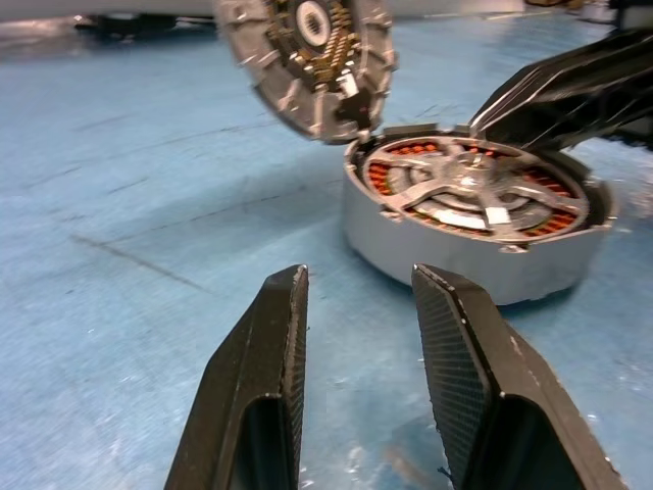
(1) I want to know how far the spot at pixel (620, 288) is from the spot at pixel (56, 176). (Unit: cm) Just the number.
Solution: 25.8
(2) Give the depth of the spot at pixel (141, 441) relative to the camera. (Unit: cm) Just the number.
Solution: 9.5
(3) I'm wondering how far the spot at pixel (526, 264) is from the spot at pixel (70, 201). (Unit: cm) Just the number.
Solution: 18.7
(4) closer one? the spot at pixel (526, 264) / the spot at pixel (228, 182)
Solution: spot at pixel (526, 264)
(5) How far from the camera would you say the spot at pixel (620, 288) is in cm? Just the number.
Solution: 15.2
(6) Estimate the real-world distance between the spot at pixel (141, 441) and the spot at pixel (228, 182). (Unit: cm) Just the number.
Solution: 13.0
